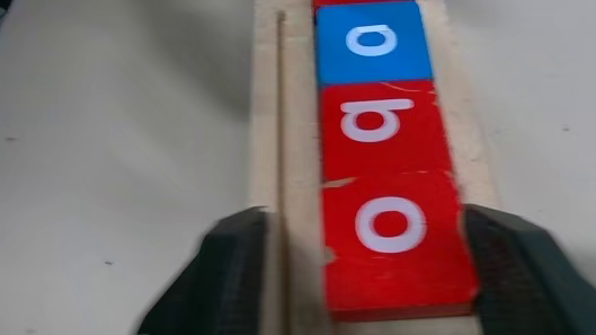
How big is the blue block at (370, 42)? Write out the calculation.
Physical size ≈ 3.1 cm
Edges: (316, 47), (425, 38)
Size in pixels = √((425 − 316)² + (47 − 38)²) = 109 px
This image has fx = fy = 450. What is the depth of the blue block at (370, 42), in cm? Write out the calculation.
Distance from the camera = focal length × physical size ÷ size in pixels = 450 × 3.1 ÷ 109 = 12.8 cm
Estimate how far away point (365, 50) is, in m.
0.126
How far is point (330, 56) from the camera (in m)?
0.126
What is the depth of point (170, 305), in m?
0.069
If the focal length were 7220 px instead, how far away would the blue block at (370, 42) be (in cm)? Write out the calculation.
Distance from the camera = focal length × physical size ÷ size in pixels = 7220 × 3.1 ÷ 109 = 205.3 cm
